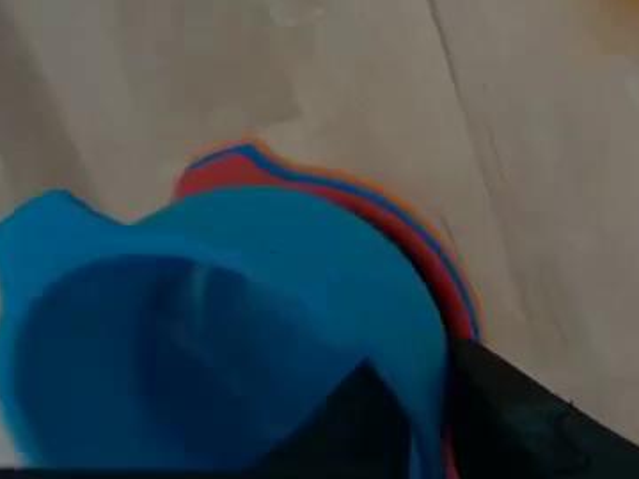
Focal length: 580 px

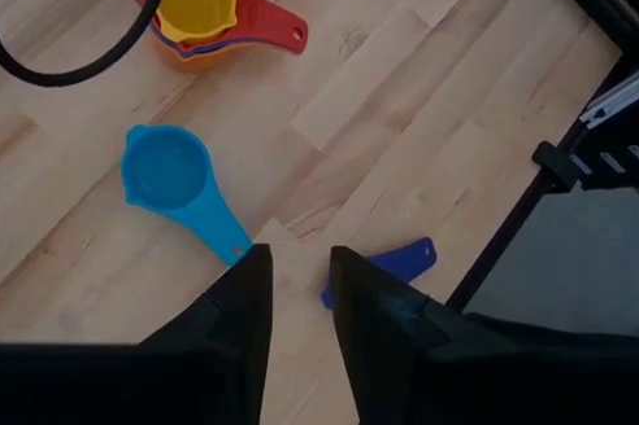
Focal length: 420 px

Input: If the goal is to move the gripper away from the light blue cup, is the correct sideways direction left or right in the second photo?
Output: right
